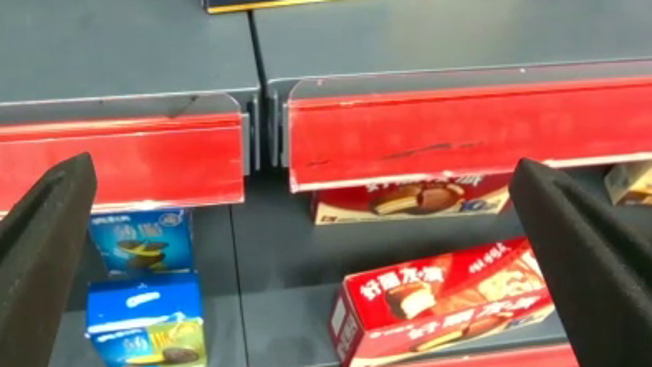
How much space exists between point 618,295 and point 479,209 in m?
0.593

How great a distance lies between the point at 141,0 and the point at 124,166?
3.13 inches

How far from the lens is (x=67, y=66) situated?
207 mm

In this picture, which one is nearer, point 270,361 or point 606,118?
point 606,118

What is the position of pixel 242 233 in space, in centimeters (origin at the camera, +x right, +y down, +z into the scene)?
(-9.8, 5.9, 62.5)

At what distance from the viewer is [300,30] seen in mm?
233

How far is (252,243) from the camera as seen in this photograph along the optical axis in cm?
61.9

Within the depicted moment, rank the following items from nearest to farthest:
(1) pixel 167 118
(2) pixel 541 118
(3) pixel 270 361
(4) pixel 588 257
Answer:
(4) pixel 588 257, (1) pixel 167 118, (2) pixel 541 118, (3) pixel 270 361

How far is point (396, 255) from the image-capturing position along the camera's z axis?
2.072 feet

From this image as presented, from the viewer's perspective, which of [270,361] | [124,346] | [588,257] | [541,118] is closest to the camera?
[588,257]

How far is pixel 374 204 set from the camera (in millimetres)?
629

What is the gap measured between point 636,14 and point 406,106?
0.411 feet

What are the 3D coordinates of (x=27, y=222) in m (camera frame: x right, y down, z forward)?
(-0.054, 0.007, 0.094)

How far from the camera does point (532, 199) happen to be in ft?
0.401

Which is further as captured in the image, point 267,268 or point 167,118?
point 267,268

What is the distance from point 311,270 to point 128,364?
0.220 meters

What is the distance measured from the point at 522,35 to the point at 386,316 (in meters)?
0.295

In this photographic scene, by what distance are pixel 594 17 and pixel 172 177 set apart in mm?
201

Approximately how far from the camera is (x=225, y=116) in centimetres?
20.6

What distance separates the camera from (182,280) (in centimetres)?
45.3

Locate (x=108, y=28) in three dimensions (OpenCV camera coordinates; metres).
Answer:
(-0.092, -0.066, 0.223)

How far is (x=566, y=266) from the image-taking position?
0.108 meters
